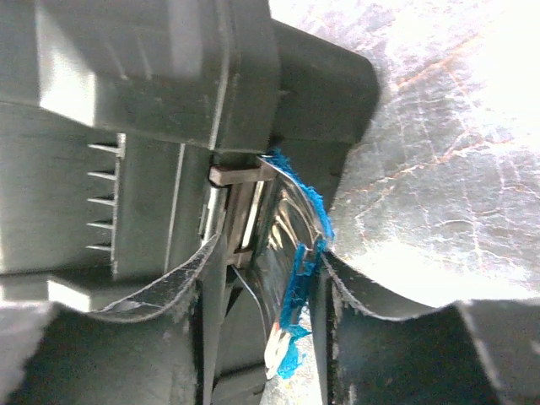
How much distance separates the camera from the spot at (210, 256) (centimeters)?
11.6 centimeters
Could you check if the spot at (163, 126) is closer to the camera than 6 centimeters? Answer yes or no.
no
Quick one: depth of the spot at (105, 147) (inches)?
5.3 inches
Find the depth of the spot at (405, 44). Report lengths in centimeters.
18.2 centimeters
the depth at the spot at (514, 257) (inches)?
5.4 inches
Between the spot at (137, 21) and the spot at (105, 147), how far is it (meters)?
0.050 meters
